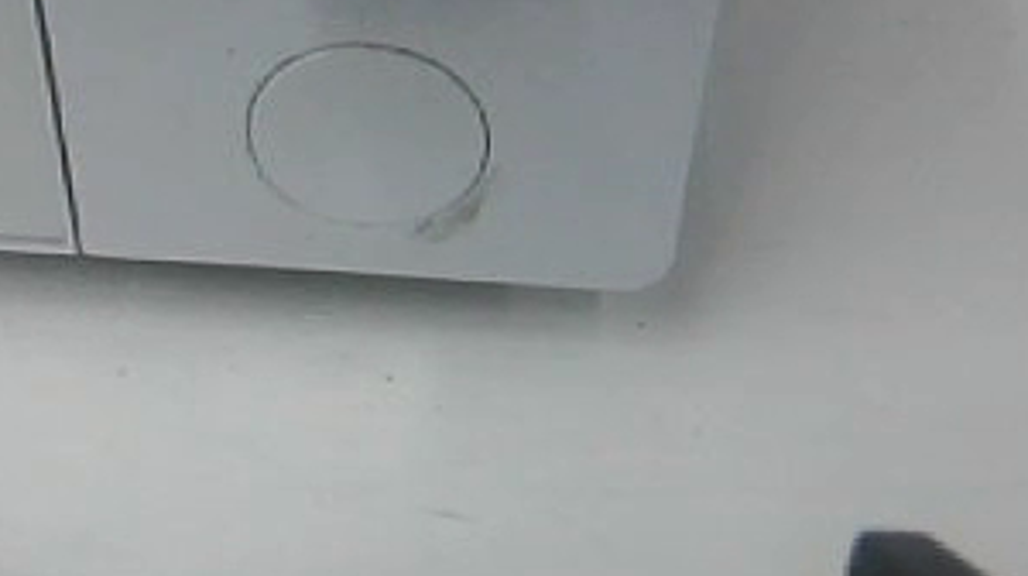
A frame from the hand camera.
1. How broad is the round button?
3.6 cm
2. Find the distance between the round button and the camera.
24.9 cm
